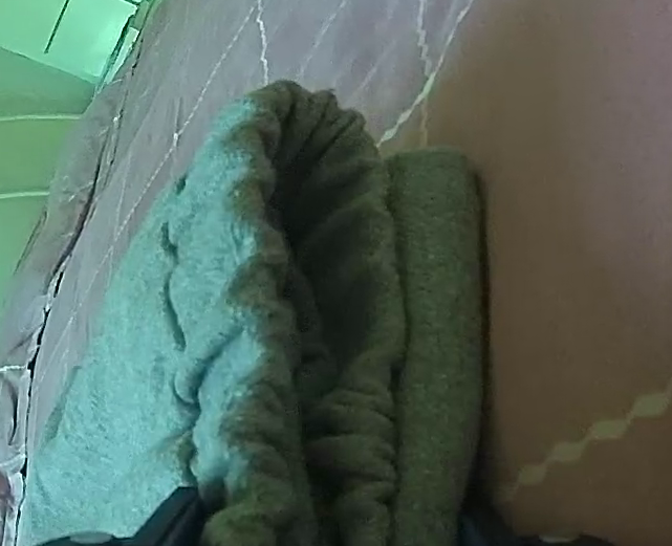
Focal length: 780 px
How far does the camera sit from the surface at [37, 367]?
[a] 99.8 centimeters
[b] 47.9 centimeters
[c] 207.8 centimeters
a
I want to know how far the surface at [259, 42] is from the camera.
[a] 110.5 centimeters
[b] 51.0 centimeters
b
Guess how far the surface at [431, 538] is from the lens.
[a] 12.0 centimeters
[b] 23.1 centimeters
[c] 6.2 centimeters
a
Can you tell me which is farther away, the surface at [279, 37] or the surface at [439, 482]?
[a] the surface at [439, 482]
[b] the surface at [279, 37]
b
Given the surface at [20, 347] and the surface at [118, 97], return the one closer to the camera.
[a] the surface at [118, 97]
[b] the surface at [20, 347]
b
